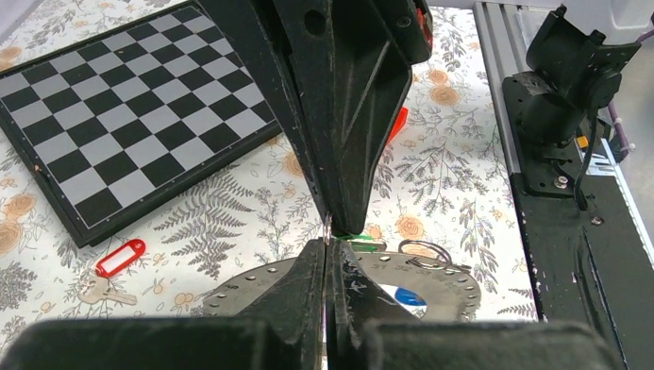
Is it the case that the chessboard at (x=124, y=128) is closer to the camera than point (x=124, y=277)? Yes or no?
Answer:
No
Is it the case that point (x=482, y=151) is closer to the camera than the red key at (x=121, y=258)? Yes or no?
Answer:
No
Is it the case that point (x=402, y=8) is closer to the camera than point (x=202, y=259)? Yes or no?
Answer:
Yes
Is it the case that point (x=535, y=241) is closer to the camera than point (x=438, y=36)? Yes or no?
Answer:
Yes
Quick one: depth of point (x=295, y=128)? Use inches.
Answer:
5.9 in
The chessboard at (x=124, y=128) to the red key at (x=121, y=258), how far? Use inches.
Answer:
6.3 in
